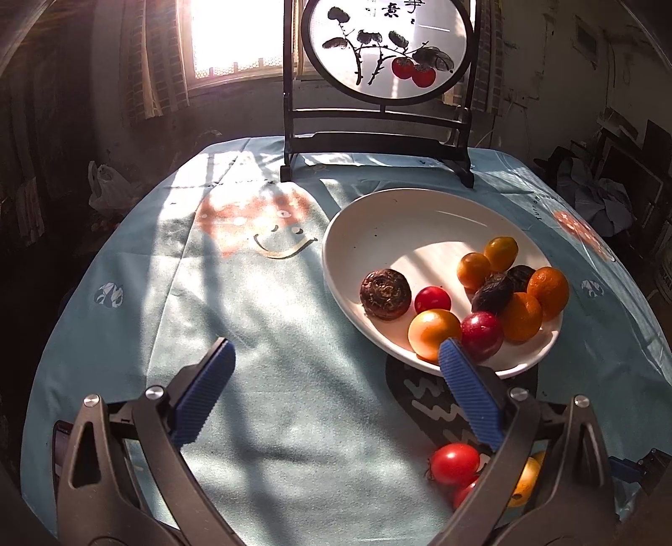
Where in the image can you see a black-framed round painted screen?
[387,46]

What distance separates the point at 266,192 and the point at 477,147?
105.9cm

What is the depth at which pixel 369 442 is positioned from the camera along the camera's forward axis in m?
0.142

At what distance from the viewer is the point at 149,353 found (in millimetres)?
173

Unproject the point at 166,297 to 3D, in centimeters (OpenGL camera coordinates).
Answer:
(-16.8, -3.1, -21.6)

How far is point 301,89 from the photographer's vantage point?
0.861m

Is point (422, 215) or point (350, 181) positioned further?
point (350, 181)

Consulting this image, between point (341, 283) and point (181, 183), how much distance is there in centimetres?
37.1

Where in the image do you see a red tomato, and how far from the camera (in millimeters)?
(455, 464), 107 millimeters

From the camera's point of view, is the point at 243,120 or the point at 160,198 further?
the point at 243,120

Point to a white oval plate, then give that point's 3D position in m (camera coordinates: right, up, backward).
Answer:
(378, 219), at (0.051, 0.057, -0.305)

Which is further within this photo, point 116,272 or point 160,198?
point 160,198

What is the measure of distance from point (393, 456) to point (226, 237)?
0.901 ft

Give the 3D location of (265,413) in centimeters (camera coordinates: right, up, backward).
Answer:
(-4.9, -10.2, -15.3)

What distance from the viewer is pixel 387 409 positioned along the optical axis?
156 millimetres

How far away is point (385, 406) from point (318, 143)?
1.450 feet

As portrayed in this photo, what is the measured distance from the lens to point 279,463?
0.421 feet

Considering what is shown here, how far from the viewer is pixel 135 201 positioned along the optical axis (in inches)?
32.98

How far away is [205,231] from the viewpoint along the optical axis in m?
0.287

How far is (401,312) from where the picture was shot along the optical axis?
7.86 inches

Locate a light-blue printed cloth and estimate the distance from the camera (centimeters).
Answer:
(252, 319), 20.9 centimeters
